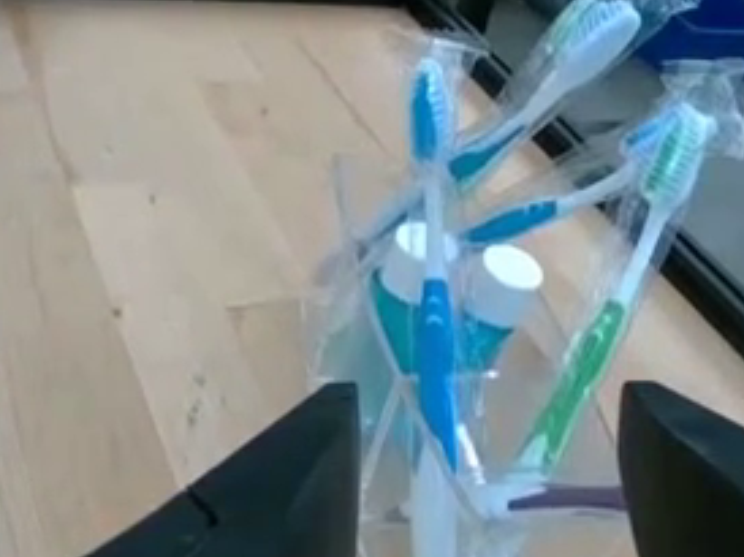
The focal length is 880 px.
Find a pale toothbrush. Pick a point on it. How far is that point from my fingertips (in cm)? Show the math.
Where the fingertips would meet: at (489, 413), depth ≈ 10.9 cm
Pale toothbrush: at (666, 183), depth ≈ 27.7 cm
Forward = object depth - fingertip depth = 27.7 - 10.9 = 16.8 cm
Right of the fingertips ≈ 7.3 cm
Down from the fingertips ≈ -4.4 cm
Distance = √(forward² + right² + down²) = √(16.8² + 7.3² + (-4.4)²) = 18.8 cm
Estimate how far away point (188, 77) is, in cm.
53.9
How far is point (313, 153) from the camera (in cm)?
51.1
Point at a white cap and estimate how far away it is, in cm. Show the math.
Position in the image: (503, 275)
Edge pixels: (492, 323), (517, 248)
Apparent span = √((517 - 492)² + (323 - 248)²) = 79 px
True span ≈ 2.8 cm
Distance = focal length × true span / apparent span = 880 × 2.8 / 79 = 31.2 cm
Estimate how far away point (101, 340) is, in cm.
36.0
